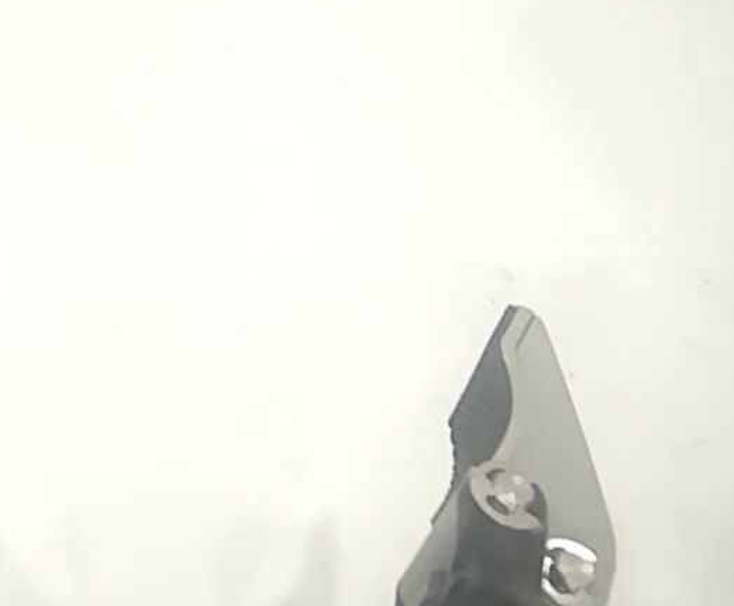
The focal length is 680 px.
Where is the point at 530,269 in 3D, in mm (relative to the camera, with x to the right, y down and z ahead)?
(71, -15, 339)

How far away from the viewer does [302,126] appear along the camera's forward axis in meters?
0.388

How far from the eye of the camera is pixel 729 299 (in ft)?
1.105

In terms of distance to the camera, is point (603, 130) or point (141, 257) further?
point (603, 130)

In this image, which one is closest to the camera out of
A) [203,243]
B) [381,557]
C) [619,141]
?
[381,557]

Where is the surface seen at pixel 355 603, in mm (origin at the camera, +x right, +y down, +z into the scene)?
(-4, 106, 249)

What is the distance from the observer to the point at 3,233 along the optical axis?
32.8cm

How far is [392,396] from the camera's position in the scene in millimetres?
296

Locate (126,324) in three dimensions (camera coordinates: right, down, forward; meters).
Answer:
(-0.110, 0.011, 0.303)

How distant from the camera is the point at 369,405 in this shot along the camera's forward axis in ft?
0.959

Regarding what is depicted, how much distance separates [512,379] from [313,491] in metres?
0.177

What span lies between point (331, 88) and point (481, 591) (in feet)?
1.197

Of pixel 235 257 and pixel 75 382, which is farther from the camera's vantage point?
pixel 235 257

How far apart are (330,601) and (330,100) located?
0.271m

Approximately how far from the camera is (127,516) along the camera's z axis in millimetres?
254

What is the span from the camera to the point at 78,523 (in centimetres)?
24.9

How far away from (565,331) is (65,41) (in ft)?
1.158

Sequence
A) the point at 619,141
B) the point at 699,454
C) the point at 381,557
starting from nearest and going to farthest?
the point at 381,557
the point at 699,454
the point at 619,141

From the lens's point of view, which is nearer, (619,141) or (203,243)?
(203,243)

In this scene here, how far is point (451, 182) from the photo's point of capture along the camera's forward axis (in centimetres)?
36.8

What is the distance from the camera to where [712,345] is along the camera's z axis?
1.057ft

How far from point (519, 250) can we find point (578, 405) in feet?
0.260

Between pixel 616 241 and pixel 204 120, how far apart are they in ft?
0.720
